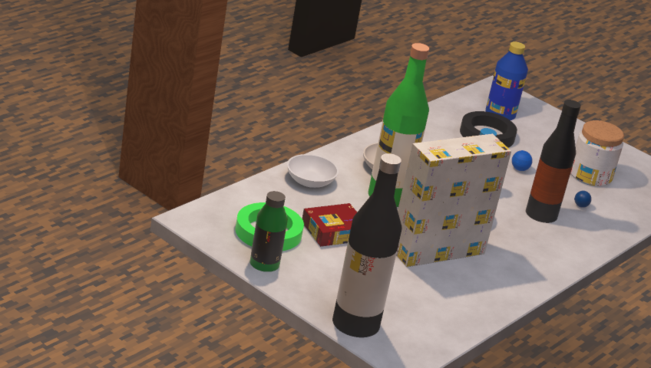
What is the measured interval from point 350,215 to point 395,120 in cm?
18.3

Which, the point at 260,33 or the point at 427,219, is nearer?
the point at 427,219

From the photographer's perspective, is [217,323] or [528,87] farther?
[528,87]

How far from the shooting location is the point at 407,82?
2.490 m

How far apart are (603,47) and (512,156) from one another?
258.8 centimetres

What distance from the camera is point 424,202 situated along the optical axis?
7.761 feet

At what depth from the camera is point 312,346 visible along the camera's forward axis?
3.440 metres

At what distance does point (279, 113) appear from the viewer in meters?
4.413

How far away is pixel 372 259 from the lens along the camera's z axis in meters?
2.165

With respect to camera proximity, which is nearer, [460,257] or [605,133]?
[460,257]

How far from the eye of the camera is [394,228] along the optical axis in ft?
7.067

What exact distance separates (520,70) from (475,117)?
132 millimetres

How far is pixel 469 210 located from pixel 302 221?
0.282 metres

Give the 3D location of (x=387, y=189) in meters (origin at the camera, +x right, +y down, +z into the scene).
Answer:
(0.091, 0.008, 2.129)

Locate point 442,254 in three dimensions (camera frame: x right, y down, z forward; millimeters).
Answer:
(198, 119, 2452)

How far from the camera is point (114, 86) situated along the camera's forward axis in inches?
172.90

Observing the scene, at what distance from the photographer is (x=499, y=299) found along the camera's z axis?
239.2cm
